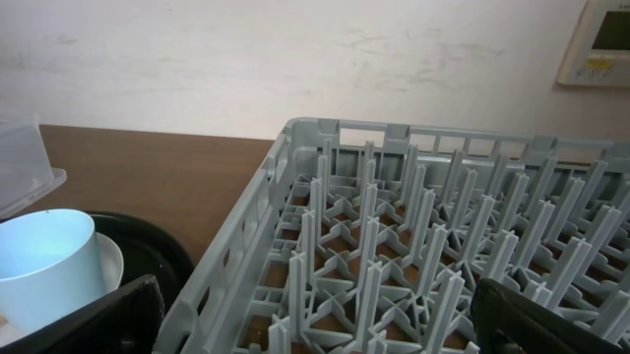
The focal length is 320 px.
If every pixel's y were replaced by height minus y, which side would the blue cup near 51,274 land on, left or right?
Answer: left
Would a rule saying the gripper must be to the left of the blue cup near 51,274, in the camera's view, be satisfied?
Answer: no
